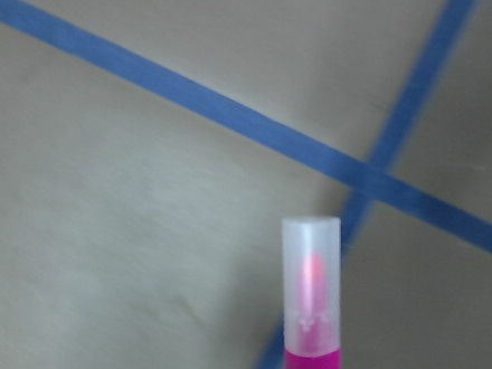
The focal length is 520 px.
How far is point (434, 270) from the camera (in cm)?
20.1
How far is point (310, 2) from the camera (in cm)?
18.4
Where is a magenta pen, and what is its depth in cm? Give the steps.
Location: (311, 238)
Endpoints: (285, 365), (339, 364)
Size in the image = √((339 − 285)² + (365 − 364)²) = 54 px
Real size ≈ 1.5 cm
Depth = focal length × real size / size in the image = 520 × 1.5 / 54 = 14.4 cm
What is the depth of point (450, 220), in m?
0.198
